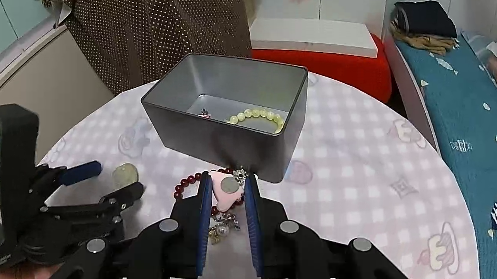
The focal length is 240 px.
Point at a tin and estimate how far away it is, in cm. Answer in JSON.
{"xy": [169, 118], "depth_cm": 21.7}
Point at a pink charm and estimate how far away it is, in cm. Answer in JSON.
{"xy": [223, 193], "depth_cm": 12.9}
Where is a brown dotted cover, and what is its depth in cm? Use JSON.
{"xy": [158, 17], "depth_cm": 58.1}
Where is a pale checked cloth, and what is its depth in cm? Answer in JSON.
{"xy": [363, 179], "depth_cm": 19.6}
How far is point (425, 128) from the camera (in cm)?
58.8
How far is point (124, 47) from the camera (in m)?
0.736
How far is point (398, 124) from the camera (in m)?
0.230
